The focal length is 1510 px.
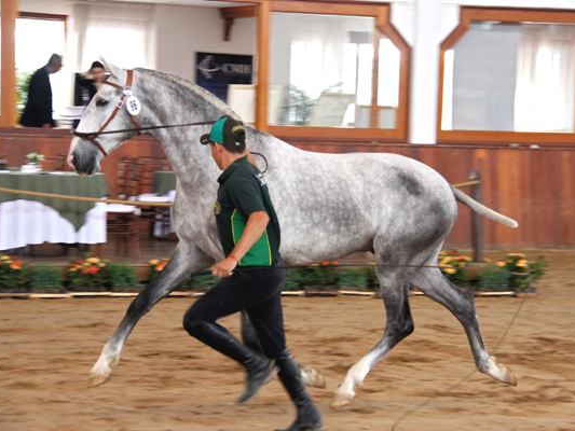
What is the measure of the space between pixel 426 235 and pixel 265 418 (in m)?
2.00

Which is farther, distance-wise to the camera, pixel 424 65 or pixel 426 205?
pixel 424 65

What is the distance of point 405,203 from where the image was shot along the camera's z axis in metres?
9.23

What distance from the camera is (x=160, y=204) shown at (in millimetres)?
14087

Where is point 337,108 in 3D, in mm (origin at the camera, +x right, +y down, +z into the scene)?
(700, -1515, 21277)

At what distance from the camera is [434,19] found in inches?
819

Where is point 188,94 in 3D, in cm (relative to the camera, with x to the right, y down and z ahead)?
(-59, -72, 899)

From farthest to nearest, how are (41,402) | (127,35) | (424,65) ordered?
(127,35) → (424,65) → (41,402)

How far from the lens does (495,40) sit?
21.8m

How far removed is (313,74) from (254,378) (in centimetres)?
1416

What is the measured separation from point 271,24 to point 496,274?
6472 mm

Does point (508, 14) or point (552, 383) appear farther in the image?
point (508, 14)

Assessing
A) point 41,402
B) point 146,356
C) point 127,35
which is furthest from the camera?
point 127,35

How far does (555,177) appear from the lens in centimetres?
2136

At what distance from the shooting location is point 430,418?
25.9ft

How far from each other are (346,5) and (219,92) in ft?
37.0

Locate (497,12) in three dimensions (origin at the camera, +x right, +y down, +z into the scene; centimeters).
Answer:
(297, -287, 2126)

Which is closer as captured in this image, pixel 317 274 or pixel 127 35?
pixel 317 274

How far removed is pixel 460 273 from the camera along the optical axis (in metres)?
15.4

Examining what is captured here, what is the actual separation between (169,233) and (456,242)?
392cm

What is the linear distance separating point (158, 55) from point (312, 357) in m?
21.8

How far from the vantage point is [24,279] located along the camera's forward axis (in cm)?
1440

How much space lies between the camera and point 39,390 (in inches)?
337
